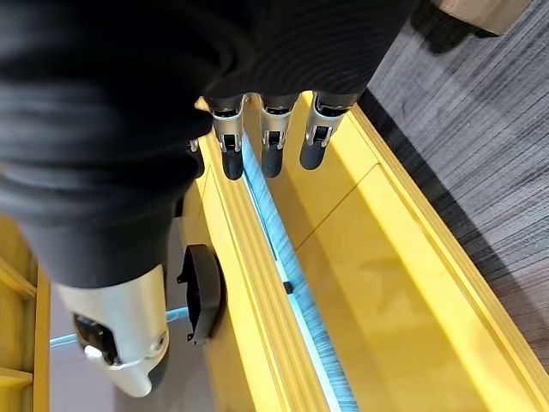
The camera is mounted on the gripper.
The camera sees point (452,320) at a depth of 18 in.
Point (261,69) sits 3 in from the camera.
From point (250,277) to point (245,194) it is 5 in.
Ranking point (245,194) and point (399,257) by depth, the farther comes out as point (399,257).
Point (260,338) has a depth from the camera of 11 in.
The estimated depth of point (232,214) from the camera is 14 in.
Point (250,277) sits 12 in from the camera.
